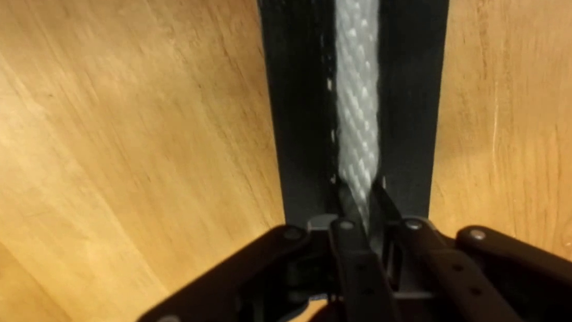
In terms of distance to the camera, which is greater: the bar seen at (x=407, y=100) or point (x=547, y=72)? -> point (x=547, y=72)
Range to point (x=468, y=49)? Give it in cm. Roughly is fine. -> 20 centimeters
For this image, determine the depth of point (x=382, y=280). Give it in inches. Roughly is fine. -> 4 inches
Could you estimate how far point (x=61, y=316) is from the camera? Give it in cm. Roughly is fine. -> 28 centimeters
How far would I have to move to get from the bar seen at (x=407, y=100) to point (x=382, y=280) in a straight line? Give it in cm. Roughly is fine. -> 9 centimeters
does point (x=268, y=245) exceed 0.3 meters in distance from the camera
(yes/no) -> no
